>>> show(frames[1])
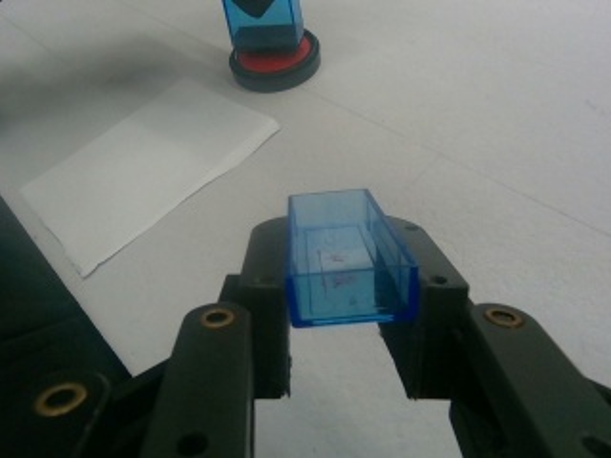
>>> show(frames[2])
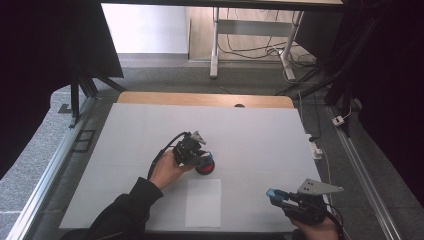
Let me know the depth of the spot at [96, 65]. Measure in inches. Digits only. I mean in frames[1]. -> 14.0
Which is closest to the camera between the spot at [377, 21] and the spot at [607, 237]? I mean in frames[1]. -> spot at [607, 237]
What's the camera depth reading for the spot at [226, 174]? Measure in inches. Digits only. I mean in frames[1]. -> 10.1
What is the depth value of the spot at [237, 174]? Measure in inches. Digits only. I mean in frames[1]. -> 10.1
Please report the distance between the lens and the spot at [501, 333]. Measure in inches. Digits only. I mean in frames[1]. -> 2.6
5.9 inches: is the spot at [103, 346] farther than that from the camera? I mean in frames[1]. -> yes
